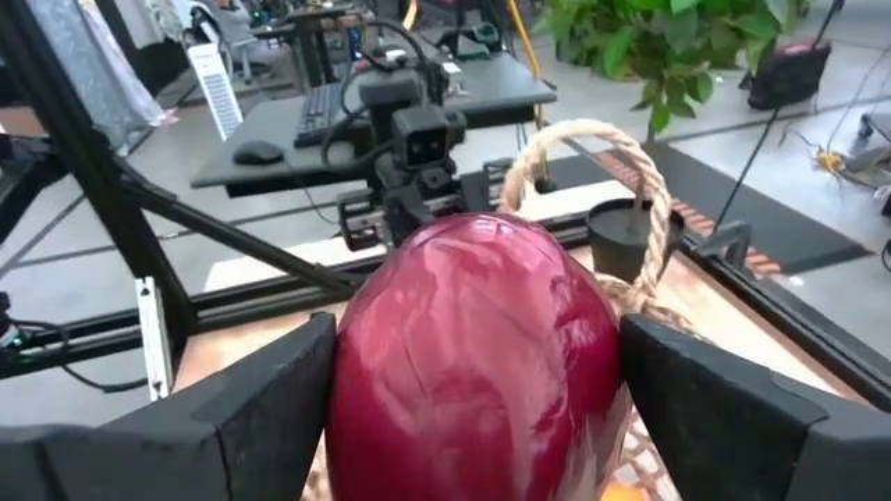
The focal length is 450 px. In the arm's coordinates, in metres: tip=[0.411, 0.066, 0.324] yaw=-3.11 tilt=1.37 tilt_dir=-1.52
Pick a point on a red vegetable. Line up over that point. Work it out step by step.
Red vegetable: at (474, 347)
Spot straight below the gripper: (487, 330)
Gap right in the picture ≈ -0.003 m
Gap up in the picture ≈ -0.022 m
Picture right, in the arm's axes = (cos(yaw), sin(yaw)) = (cos(-3.11), sin(-3.11)) = (-1.000, -0.032)
Picture up, in the arm's axes = (-sin(yaw), cos(yaw)) = (0.032, -1.000)
Move = gap right · picture right + gap up · picture up = -0.003 · (-1.000, -0.032) + (-0.022) · (0.032, -1.000) = (0.002, 0.022) m
New position = tip + move = (0.411, 0.066) + (0.002, 0.022) = (0.413, 0.088) m
Length of the move = √(0.002² + 0.022²) = 0.022 m
Lined up before the move (within 0.02 m)? 0.022 ≥ 0.02, so no
